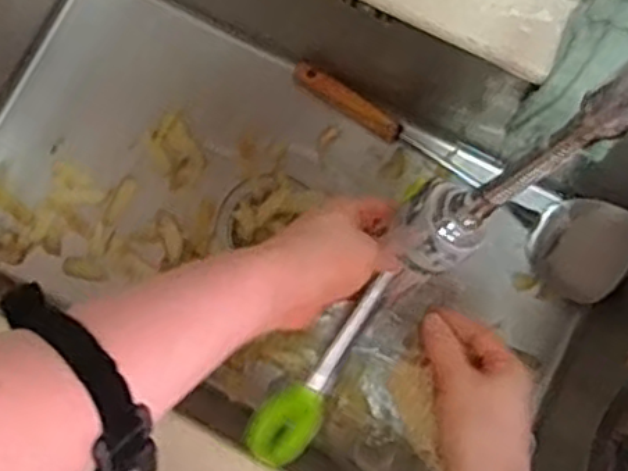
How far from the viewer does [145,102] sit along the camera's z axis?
0.838m

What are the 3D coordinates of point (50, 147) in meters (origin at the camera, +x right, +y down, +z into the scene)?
(-0.271, -0.090, 0.841)

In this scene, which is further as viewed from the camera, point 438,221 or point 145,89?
point 145,89

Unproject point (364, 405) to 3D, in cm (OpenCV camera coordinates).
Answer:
(4.8, 16.0, 79.8)

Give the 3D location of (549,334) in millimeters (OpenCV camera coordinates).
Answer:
(231, 96, 830)

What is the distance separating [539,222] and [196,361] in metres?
0.474

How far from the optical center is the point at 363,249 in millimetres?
511

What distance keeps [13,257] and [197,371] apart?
435mm

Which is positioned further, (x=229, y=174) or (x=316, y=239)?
(x=229, y=174)

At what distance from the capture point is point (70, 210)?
828 mm

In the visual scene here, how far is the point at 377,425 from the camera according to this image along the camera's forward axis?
0.783 m

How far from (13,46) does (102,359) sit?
53.0cm

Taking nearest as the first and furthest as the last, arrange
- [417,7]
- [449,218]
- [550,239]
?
1. [449,218]
2. [417,7]
3. [550,239]

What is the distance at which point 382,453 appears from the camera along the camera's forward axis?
0.776 m

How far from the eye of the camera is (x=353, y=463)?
0.772m

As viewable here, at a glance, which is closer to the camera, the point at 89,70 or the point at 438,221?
the point at 438,221

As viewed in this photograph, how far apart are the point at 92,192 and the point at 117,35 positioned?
0.164 metres

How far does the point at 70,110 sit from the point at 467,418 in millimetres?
541

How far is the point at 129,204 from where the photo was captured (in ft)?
2.714

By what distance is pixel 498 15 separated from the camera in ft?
2.039

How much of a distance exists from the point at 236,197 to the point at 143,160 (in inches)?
4.03

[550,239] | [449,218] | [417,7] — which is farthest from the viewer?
[550,239]

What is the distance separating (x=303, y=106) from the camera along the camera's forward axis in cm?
83.2
